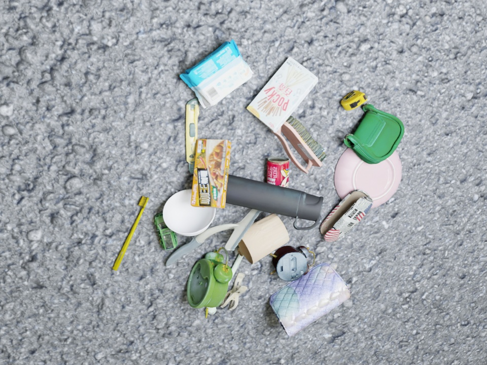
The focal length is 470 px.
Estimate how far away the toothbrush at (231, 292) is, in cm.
117.8
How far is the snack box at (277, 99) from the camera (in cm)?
106.3
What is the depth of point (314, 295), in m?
1.158
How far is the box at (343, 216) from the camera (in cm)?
118.2
